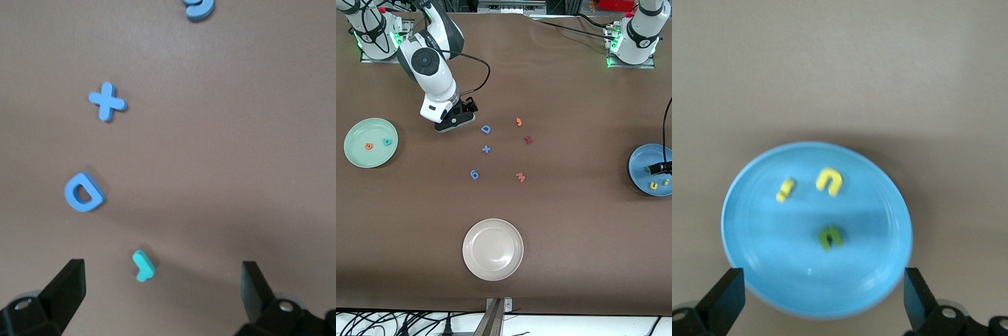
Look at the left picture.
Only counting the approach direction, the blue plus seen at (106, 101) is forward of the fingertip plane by 6.7 centimeters.
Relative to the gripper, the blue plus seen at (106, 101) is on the left.
